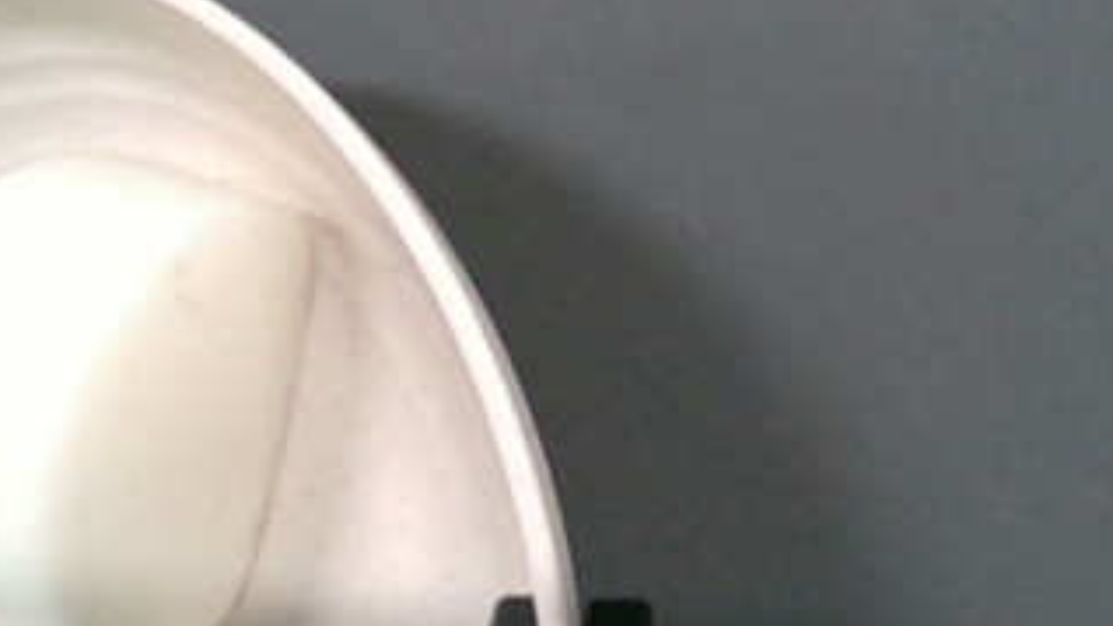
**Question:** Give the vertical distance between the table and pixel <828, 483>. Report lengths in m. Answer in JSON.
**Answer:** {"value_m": 0.000}

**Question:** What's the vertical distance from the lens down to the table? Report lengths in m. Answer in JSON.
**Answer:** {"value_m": 0.200}

